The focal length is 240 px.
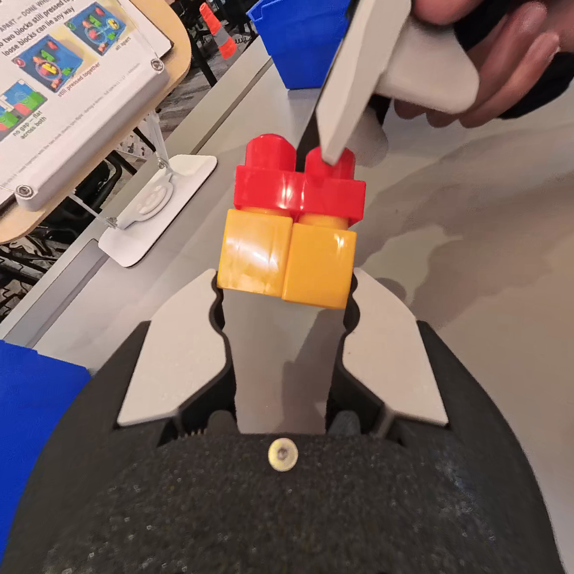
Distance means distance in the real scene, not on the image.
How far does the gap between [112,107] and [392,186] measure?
0.964 feet

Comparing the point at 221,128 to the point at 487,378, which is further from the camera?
the point at 221,128

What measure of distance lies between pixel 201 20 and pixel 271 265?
490.4 cm

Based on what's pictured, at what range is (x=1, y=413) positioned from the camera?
0.510ft

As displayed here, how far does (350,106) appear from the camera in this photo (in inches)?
3.61

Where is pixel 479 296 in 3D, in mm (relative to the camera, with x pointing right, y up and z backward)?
(122, -6, -152)

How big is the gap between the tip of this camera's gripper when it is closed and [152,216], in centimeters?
34.4

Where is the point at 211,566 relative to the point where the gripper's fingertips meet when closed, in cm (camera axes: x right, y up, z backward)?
(-1.0, -5.2, 10.7)

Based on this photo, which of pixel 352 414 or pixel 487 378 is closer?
pixel 352 414

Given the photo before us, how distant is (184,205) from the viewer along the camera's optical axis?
0.365 meters

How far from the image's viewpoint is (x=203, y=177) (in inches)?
14.93

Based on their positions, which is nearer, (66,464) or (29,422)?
(66,464)

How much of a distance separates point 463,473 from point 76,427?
0.087 m

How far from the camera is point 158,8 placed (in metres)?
0.278

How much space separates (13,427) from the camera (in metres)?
0.153

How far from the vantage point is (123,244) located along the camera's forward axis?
1.267 feet

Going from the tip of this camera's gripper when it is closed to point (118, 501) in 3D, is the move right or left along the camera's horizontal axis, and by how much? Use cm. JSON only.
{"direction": "left", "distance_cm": 2.9}

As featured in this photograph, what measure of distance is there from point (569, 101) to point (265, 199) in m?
0.263

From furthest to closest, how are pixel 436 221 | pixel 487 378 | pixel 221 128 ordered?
pixel 221 128, pixel 436 221, pixel 487 378

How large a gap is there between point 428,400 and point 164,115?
4358mm

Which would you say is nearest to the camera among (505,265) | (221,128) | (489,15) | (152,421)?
(152,421)

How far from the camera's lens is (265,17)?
318 mm

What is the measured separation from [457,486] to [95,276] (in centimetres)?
48.1

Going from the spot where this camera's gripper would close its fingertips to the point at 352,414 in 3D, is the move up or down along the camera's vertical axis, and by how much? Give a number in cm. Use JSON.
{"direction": "down", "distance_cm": 4.1}

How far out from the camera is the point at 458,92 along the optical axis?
0.322 feet

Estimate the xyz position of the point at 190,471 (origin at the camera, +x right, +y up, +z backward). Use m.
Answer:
(-0.019, -0.036, -0.047)

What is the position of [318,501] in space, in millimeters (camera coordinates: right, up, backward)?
(6, -38, -43)
